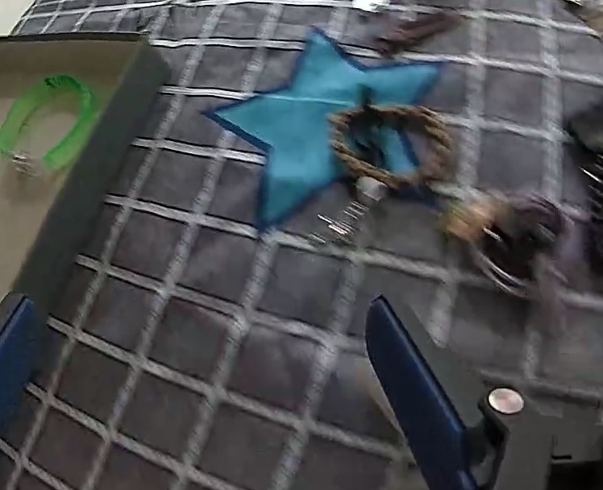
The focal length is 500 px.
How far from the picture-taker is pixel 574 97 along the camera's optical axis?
22.5 centimetres

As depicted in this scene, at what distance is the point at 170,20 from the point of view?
1.033 feet

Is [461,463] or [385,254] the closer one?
[461,463]

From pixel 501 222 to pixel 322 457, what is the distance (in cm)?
12.3

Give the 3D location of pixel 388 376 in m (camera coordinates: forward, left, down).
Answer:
(0.109, -0.020, 0.030)

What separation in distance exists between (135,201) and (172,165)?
29 mm

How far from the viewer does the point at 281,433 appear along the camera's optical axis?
0.663ft

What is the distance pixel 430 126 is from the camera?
23.5 cm

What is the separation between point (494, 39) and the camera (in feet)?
0.82

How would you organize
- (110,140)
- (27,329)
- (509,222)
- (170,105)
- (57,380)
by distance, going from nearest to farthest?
(27,329), (509,222), (57,380), (110,140), (170,105)

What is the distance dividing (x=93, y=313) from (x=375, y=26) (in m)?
0.23

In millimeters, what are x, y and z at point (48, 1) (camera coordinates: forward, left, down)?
(373, 228, -223)

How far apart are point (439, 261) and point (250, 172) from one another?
10.6 centimetres

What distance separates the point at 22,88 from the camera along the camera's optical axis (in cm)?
32.3

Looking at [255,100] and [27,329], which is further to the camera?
[255,100]

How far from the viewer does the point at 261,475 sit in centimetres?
19.7

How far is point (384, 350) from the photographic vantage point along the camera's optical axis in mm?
112
